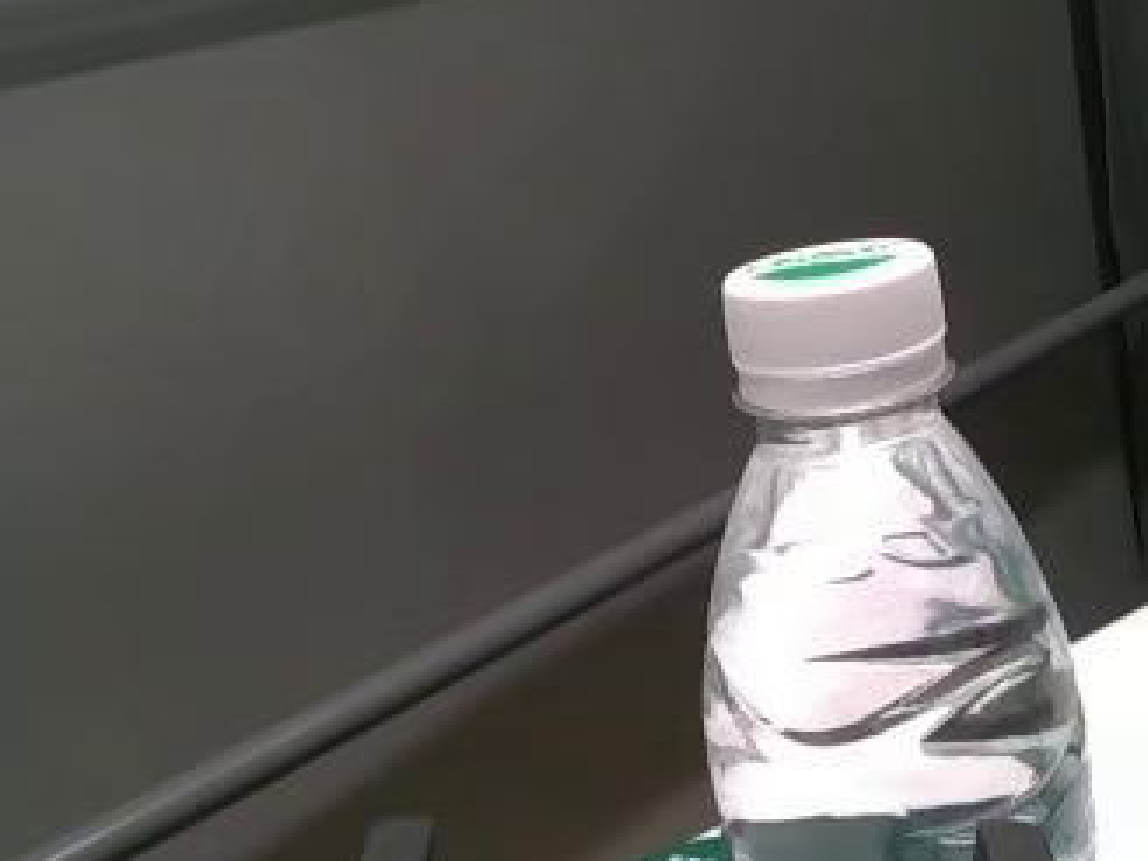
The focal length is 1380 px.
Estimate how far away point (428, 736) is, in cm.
96.6
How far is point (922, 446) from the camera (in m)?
0.201
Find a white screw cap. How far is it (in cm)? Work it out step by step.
Position in the image: (834, 330)
Edge pixels: (728, 347), (942, 311)
Size in the image = √((942 − 728)² + (347 − 311)²) = 217 px
Physical size ≈ 3.1 cm
Distance from the camera = focal length × physical size / size in the image = 1380 × 3.1 / 217 = 19.7 cm
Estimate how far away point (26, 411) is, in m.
0.754
